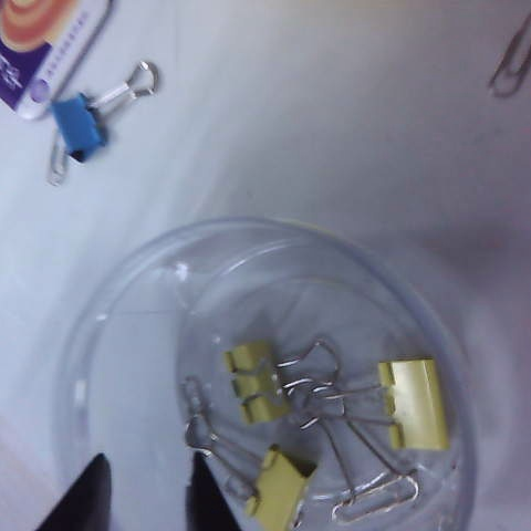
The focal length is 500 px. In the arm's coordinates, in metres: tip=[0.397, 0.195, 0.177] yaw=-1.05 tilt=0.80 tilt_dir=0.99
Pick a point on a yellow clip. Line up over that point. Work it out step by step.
Yellow clip: at (410, 382)
Going straight down, the gripper lands at: (274, 408)
Error right in the image ≈ 0.042 m
Error up in the image ≈ 0.011 m
Image right, in the arm's axes = (cos(yaw), sin(yaw)) = (cos(-1.05), sin(-1.05)) = (0.498, -0.867)
Image up, in the arm's axes = (-sin(yaw), cos(yaw)) = (0.867, 0.498)
Move = error right * image right + error up * image up = 0.042 * (0.498, -0.867) + 0.011 * (0.867, 0.498) = (0.030, -0.031) m
Target = tip + move = (0.397, 0.195) + (0.030, -0.031) = (0.427, 0.164) m
Length of the move = sqrt(0.030^2 + (-0.031)^2) = 0.043 m
Lined up before the move (within 0.02 m)? 0.043 >= 0.02, so no
